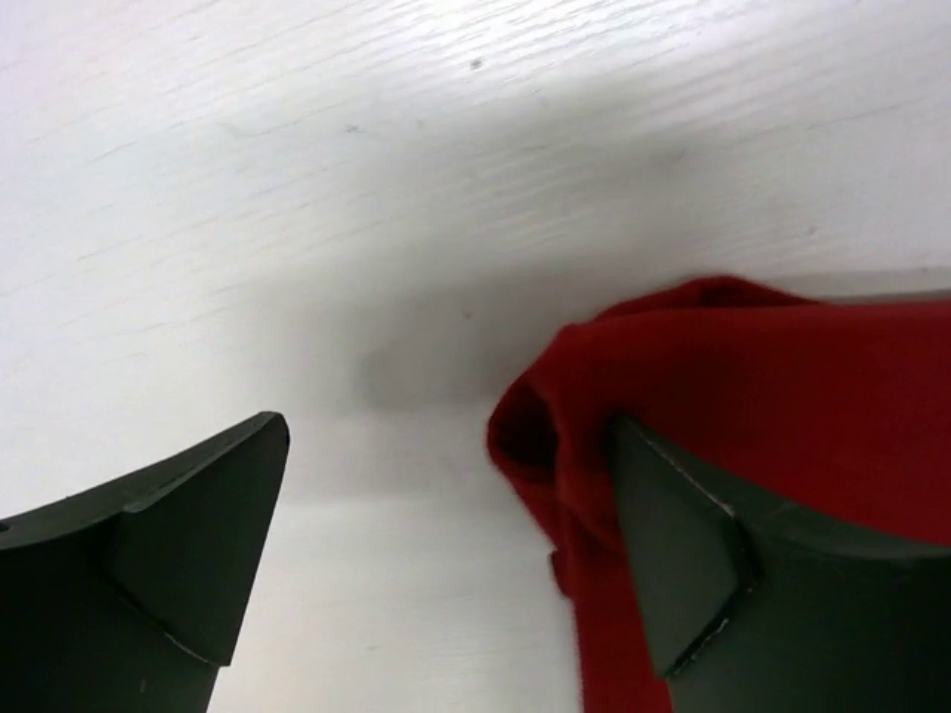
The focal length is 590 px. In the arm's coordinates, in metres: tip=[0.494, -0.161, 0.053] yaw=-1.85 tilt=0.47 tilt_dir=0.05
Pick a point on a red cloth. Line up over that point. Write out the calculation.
Red cloth: pixel (818, 400)
Where the gripper would land: (466, 366)
Offset right in the picture ≈ 0.094 m
Offset up in the picture ≈ 0.007 m, after correcting for the viewing angle (in raw pixels, the point is below the landing spot)
Picture right, in the arm's axes = (cos(yaw), sin(yaw)) = (cos(-1.85), sin(-1.85)) = (-0.276, -0.961)
Picture up, in the arm's axes = (-sin(yaw), cos(yaw)) = (0.961, -0.276)
Move = offset right × picture right + offset up × picture up = 0.094 × (-0.276, -0.961) + 0.007 × (0.961, -0.276) = (-0.019, -0.092) m
Goal = tip + move = (0.494, -0.161) + (-0.019, -0.092) = (0.475, -0.253) m
Distance to move = √((-0.019)² + (-0.092)²) = 0.094 m
Lined up before the move (within 0.02 m)? 0.094 ≥ 0.02, so no
